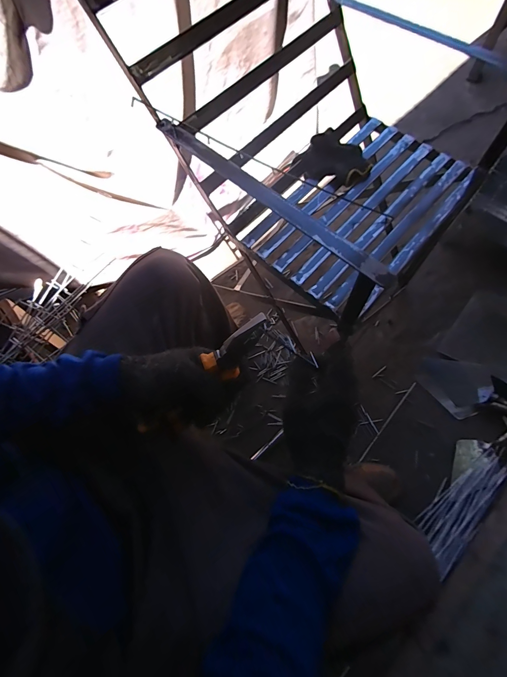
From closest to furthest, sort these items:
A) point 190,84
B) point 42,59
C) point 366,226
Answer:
1. point 366,226
2. point 42,59
3. point 190,84

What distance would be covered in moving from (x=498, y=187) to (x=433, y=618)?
1120 millimetres

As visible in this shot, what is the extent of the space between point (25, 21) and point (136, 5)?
0.238 meters

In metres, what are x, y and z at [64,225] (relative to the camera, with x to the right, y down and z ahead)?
(-0.542, -0.323, 0.900)

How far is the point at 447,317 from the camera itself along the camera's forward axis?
96.0cm

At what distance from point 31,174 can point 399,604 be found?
1.130 m

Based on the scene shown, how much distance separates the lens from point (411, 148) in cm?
62.8

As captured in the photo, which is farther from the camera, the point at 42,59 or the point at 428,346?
the point at 428,346

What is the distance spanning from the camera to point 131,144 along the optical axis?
83.6cm

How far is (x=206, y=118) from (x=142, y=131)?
449 millimetres

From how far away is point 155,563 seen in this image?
34.4 cm

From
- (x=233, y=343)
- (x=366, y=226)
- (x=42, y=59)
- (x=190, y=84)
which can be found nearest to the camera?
(x=233, y=343)

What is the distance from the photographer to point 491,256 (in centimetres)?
97.2

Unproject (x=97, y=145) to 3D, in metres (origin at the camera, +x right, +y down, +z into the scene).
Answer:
(-0.402, -0.498, 0.812)

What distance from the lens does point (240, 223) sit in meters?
0.578

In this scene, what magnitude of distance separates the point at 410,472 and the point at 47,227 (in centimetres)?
119.7

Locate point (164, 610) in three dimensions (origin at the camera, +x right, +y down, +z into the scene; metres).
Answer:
(-0.091, 0.278, 0.318)

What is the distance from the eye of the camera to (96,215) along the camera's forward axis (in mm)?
896

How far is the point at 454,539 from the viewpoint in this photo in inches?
29.26

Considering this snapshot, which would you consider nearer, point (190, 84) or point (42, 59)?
point (42, 59)

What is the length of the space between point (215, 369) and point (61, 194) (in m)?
0.837

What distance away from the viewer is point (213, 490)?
37.5 cm
